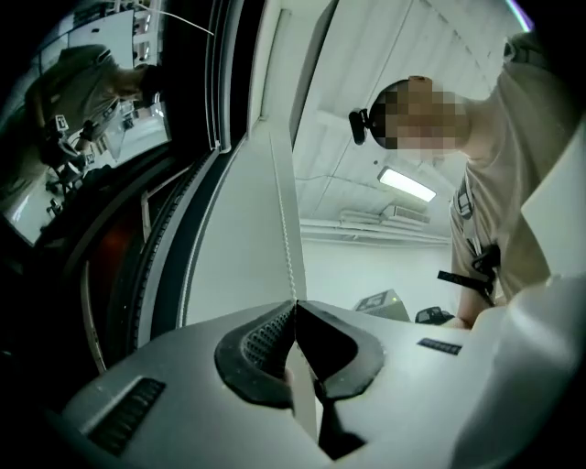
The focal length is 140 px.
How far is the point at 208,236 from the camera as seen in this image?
290 millimetres

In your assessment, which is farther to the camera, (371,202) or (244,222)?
(371,202)

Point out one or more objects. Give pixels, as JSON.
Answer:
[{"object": "bead chain", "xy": [286, 238]}]

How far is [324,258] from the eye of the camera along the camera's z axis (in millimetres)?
2145

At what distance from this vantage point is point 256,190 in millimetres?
412

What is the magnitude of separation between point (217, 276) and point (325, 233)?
2.02 meters

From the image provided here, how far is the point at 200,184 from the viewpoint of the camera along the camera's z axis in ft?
1.07

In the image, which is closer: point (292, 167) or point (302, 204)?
point (292, 167)

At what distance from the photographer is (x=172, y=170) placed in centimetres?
28.9

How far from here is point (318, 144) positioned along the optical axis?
4.329 ft

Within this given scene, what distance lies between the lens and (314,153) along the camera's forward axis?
4.617ft

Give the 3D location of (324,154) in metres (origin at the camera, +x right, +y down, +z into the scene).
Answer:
(0.347, -0.899, 1.420)

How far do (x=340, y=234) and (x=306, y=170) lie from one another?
121.9 cm

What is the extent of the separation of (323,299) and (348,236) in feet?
3.76

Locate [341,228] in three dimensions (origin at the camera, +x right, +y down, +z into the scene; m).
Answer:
(0.721, -0.078, 2.048)

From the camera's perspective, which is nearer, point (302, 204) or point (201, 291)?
point (201, 291)

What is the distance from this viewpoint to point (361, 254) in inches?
91.67

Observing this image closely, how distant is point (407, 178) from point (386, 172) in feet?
1.10
